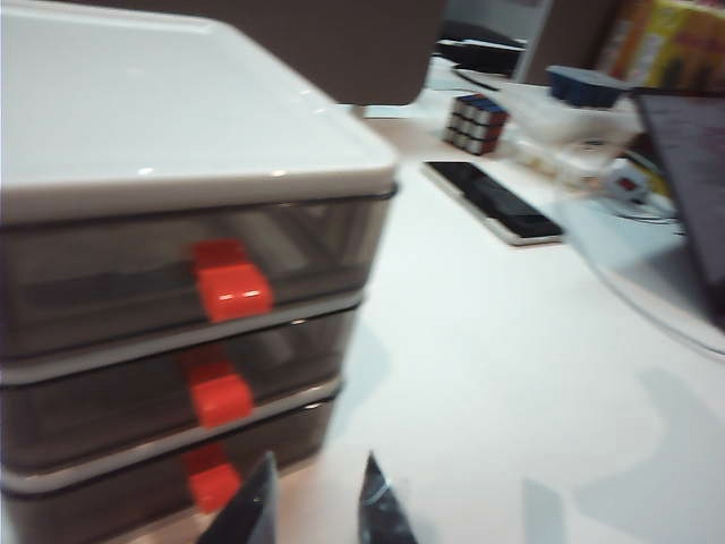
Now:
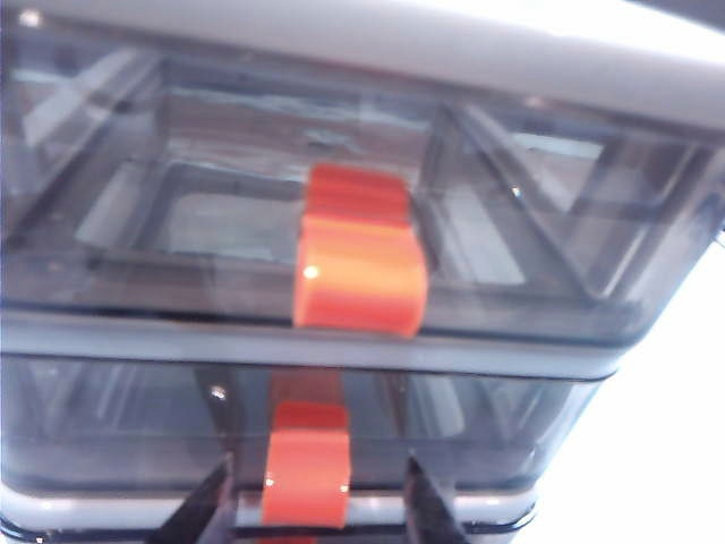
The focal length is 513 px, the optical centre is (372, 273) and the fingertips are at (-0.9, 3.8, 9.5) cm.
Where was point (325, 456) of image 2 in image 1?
[228, 387]
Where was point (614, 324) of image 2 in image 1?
[354, 277]
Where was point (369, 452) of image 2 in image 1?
[248, 381]
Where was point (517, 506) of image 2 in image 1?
[332, 386]
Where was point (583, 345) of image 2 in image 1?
[342, 291]
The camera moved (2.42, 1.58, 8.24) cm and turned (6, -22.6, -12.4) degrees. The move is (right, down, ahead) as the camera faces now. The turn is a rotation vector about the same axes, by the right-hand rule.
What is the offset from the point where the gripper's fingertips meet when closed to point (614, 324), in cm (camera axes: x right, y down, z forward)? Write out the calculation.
Same point in image 1: (354, 277)
Lens distortion: too large to triangulate
Depth: about 9.3 cm
Right of the camera = (x - centre x) * depth / focal length = (614 - 372) * 9.3 / 513 = 4.4 cm
Down from the camera = (y - centre y) * depth / focal length = (324 - 273) * 9.3 / 513 = 0.9 cm
Offset = (right, down, depth) - fingertips = (4.4, 0.9, 9.3) - (-0.9, 3.8, 9.5) = (5.3, -2.9, -0.2) cm
Between the fingers? no
